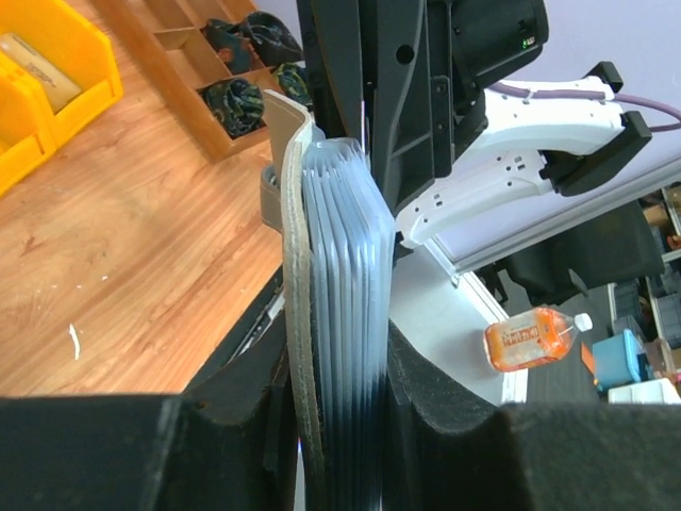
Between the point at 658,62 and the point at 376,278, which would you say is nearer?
the point at 376,278

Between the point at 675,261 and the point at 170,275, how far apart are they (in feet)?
17.747

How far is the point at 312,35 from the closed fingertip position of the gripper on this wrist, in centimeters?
14.5

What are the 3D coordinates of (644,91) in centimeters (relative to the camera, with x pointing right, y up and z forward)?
(46.5, 25.2, 69.3)

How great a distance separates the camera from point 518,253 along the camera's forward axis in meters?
2.351

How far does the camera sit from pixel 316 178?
91 millimetres

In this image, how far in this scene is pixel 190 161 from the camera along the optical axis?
607mm

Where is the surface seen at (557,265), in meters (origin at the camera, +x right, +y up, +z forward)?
(1.183, -0.056, 2.486)

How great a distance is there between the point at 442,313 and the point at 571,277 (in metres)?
1.661

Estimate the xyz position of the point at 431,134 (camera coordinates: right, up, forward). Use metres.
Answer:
(0.045, 0.059, 0.226)

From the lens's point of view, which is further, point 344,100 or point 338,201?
point 344,100

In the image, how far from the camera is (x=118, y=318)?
0.461 meters

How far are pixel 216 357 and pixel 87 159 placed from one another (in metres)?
0.261

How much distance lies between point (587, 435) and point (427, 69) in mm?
208

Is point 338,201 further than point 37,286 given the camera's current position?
No

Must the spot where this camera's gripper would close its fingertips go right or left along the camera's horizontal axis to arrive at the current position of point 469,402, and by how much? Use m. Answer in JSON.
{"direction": "right", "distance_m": 0.020}

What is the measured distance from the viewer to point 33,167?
43.2 centimetres

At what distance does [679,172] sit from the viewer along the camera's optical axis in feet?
2.420

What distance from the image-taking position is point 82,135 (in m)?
0.512

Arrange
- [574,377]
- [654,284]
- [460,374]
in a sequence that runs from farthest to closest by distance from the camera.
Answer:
[654,284]
[574,377]
[460,374]

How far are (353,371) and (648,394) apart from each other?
4.190 meters

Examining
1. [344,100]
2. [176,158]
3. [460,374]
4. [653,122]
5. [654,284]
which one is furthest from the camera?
[654,284]

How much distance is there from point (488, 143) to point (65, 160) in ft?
1.411

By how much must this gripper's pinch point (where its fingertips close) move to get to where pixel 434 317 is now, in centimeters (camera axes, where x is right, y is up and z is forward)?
(17.8, -9.8, 71.8)

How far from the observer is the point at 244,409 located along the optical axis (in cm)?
6.9

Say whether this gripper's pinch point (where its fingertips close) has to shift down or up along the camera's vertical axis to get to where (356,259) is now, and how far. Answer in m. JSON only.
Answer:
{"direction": "up", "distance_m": 0.019}

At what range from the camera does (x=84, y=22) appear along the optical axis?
48.2 centimetres
